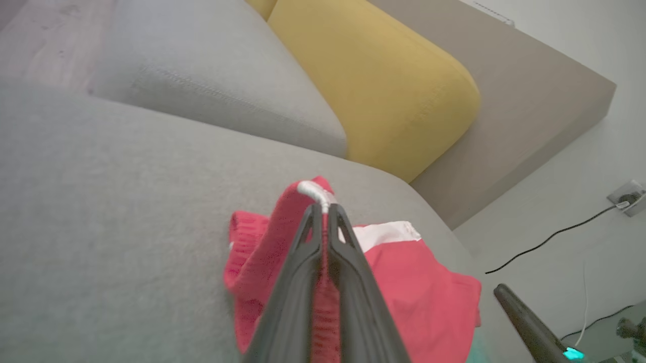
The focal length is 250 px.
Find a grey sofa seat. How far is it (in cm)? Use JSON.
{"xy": [198, 64], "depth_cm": 44.3}
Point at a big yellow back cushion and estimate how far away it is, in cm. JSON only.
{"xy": [397, 89], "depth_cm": 69.9}
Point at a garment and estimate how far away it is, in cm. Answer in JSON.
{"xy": [431, 295], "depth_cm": 25.1}
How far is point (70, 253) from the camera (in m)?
0.12
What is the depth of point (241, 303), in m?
0.15
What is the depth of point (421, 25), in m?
1.01
